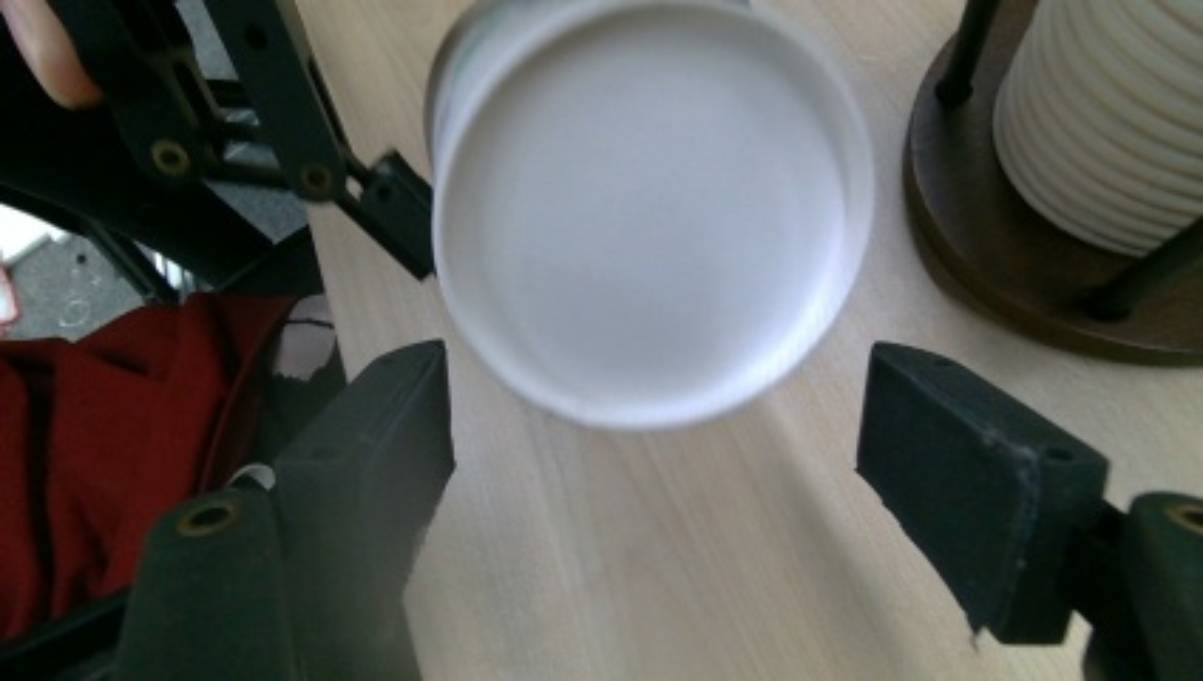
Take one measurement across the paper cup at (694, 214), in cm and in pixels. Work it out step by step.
Actual size ≈ 5.3 cm
Endpoints: (435, 214), (869, 214)
Size in pixels = 869 - 435 = 434 px
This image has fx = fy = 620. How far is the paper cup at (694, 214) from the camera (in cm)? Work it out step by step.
Distance from the camera = focal length × actual size / size in pixels = 620 × 5.3 / 434 = 7.6 cm
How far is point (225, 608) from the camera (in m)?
0.050
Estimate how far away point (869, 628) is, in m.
0.144
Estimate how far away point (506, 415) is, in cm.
18.5
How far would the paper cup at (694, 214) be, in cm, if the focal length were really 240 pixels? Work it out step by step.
Distance from the camera = focal length × actual size / size in pixels = 240 × 5.3 / 434 = 2.9 cm
